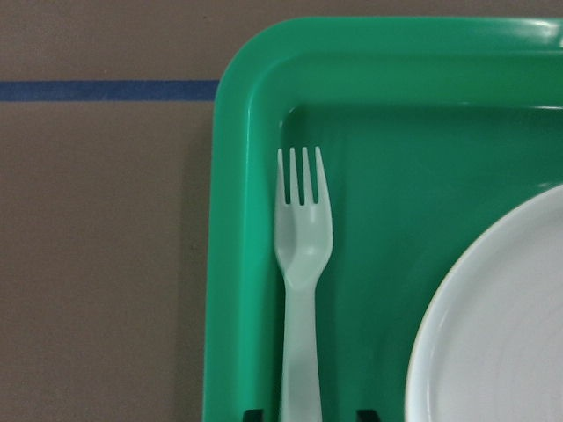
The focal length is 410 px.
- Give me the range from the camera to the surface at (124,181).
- 18.5 cm
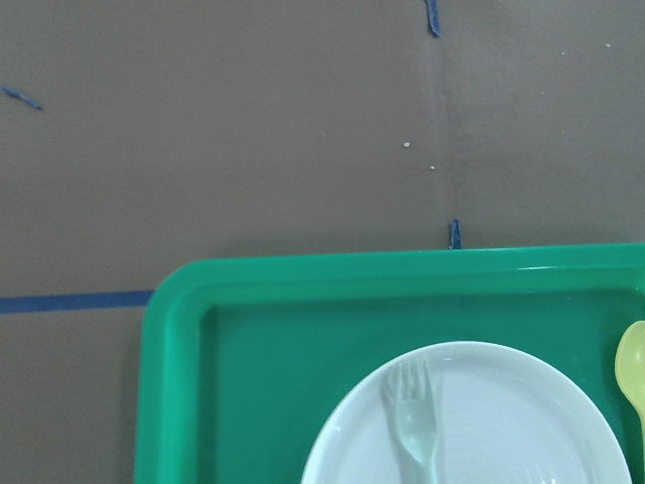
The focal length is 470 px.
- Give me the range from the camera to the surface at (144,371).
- 23.8 cm
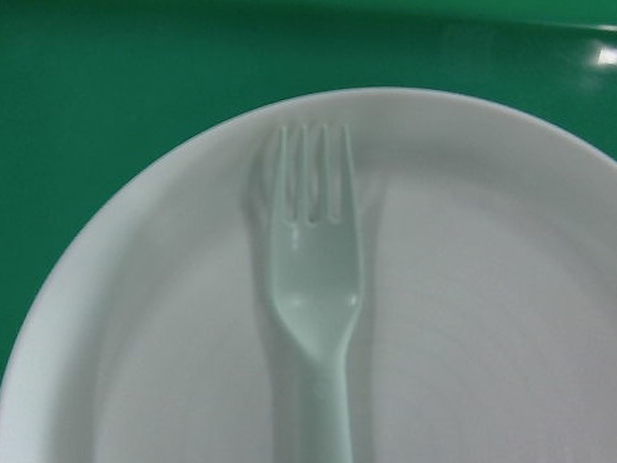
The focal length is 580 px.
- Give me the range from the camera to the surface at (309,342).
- 14.5 cm
